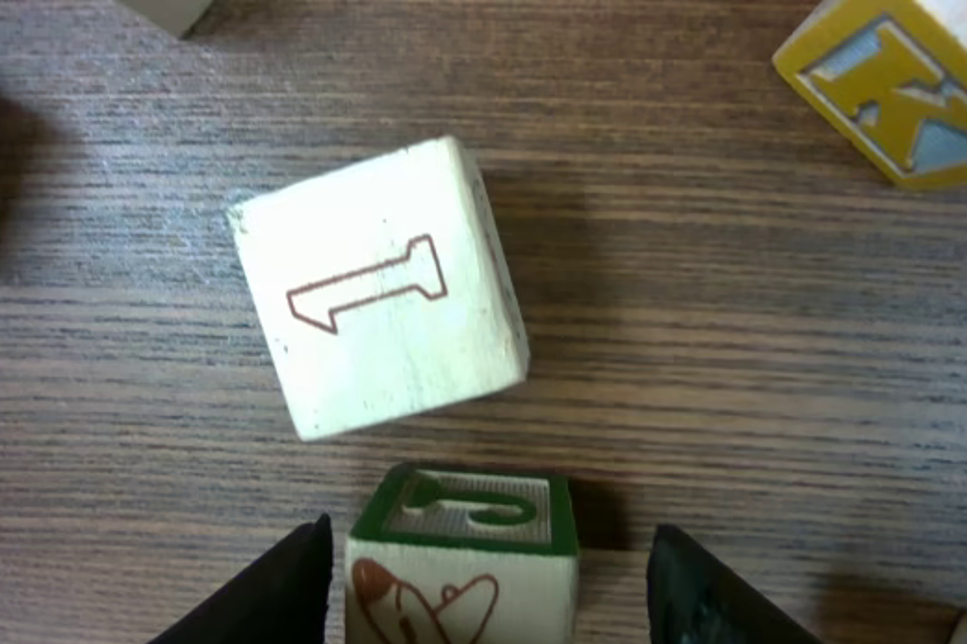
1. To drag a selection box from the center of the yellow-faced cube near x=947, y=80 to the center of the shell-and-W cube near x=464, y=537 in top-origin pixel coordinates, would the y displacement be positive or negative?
positive
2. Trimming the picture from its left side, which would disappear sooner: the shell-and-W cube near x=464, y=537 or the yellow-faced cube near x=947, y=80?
the shell-and-W cube
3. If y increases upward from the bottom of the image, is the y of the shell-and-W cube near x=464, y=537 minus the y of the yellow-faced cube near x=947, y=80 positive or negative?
negative
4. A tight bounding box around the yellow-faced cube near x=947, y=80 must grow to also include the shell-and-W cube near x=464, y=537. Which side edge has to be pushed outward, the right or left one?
left
